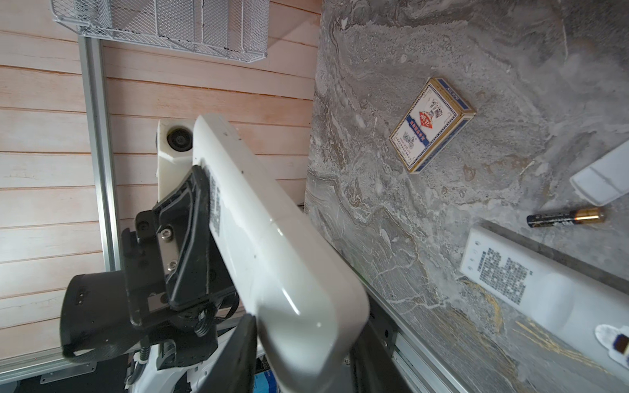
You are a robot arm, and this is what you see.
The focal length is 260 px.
Is point x=313, y=270 nearer the camera than point x=401, y=12, or is it the reverse?
Answer:
That's point x=313, y=270.
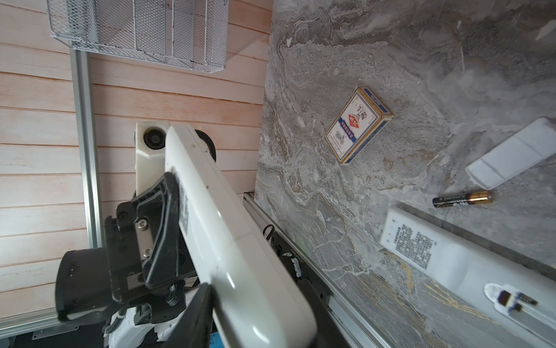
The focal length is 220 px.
Is point x=64, y=118 nearer the camera than point x=353, y=332, or is it the reverse?
Answer:
That's point x=353, y=332.
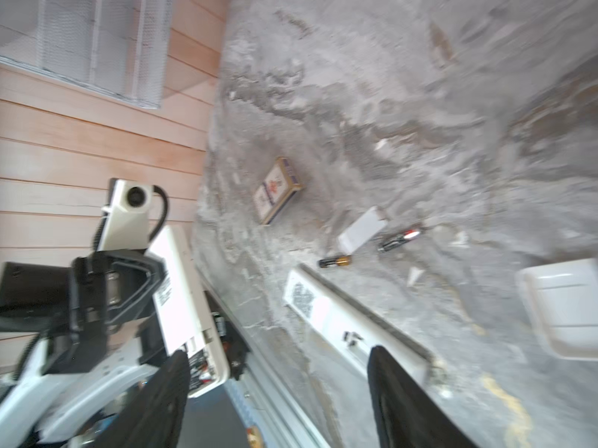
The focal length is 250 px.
Is point x=369, y=147 nearer the camera than point x=242, y=42, or is it the reverse?
Answer:
That's point x=369, y=147.
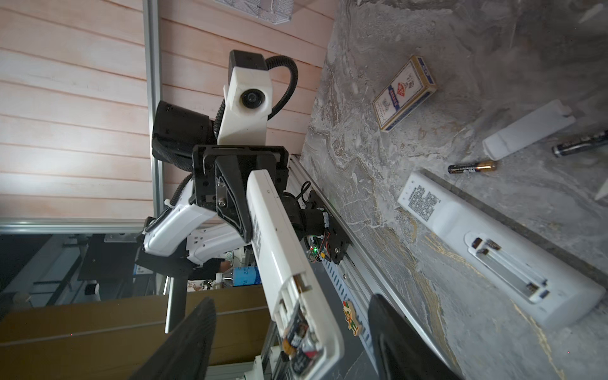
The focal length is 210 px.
Is point x=379, y=240 nearer the camera than point x=520, y=239, or is it the reverse?
Answer:
That's point x=520, y=239.
